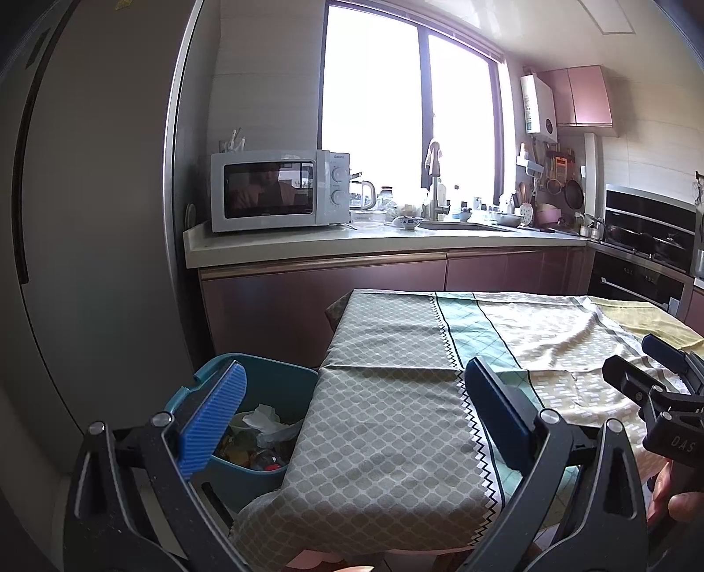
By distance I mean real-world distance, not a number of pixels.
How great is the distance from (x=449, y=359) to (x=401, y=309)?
0.529 ft

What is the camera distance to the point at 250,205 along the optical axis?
2.473 feet

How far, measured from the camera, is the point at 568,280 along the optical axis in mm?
1331

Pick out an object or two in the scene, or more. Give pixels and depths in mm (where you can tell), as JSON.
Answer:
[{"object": "counter", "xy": [352, 242], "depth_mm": 697}, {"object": "table", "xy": [396, 396], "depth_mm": 260}, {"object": "tall grey fridge", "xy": [88, 220]}, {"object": "oven", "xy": [647, 247]}, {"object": "teal trash bin", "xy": [273, 383], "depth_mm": 394}, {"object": "microwave", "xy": [273, 189], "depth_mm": 762}]

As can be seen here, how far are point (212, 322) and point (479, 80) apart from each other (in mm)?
2252

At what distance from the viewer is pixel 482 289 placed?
945 millimetres

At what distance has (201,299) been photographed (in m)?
0.612

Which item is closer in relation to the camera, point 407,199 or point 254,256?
point 254,256

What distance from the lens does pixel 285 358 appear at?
0.723 metres

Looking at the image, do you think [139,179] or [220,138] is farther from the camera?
[220,138]

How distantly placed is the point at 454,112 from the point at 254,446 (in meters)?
1.975

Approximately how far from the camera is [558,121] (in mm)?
1504

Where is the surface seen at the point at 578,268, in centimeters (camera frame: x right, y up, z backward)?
(150.9, 11.1, -136.4)

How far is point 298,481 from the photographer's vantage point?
15.9 cm

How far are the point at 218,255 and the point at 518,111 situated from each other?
2227 millimetres

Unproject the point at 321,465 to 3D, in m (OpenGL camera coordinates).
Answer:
(-0.026, -0.141, -0.176)

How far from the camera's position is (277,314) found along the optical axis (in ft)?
2.216

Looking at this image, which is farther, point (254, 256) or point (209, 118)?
point (209, 118)
